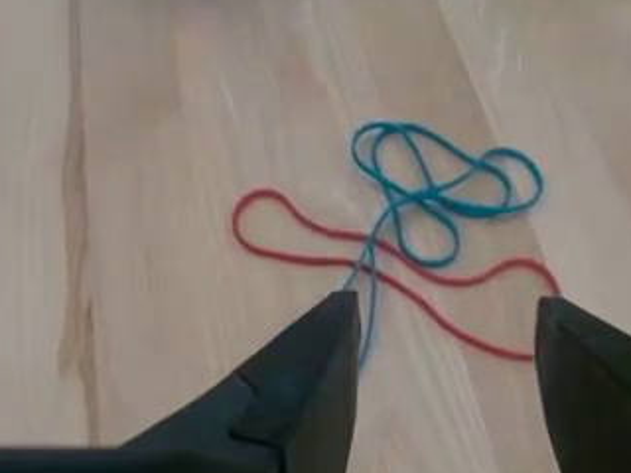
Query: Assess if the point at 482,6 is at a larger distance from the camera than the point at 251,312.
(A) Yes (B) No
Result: A
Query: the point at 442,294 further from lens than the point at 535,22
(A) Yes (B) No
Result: B
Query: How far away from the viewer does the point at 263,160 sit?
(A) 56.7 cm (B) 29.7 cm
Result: B
